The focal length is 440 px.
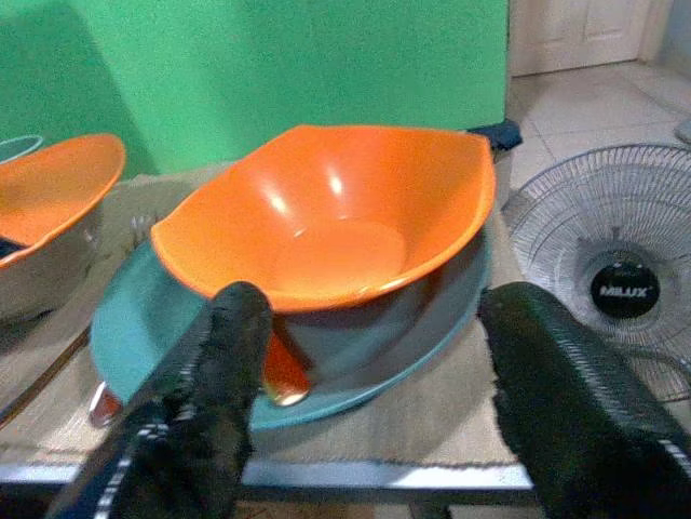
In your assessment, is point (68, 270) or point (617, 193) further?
point (617, 193)

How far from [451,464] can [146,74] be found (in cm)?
43.2

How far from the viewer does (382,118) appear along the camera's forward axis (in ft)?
1.42

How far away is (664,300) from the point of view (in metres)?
0.70

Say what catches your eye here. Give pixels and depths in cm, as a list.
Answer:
- orange bowl (324,216): 31.1 cm

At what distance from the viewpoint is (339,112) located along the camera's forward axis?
0.43 m

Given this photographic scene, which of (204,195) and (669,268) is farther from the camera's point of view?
(669,268)

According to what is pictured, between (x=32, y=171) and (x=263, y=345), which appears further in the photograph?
(x=32, y=171)

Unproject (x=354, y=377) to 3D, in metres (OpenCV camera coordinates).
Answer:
(0.004, 0.056, 0.205)

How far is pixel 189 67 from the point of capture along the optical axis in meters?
0.42

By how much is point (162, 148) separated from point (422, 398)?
1.310ft

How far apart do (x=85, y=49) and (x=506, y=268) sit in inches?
16.90

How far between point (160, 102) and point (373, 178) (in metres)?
0.27

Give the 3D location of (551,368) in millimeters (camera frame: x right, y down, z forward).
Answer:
(33, 18, 70)

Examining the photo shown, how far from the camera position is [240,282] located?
100 millimetres

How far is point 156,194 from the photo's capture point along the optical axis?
0.45 m

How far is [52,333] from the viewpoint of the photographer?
0.29 meters

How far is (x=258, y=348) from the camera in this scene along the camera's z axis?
89mm
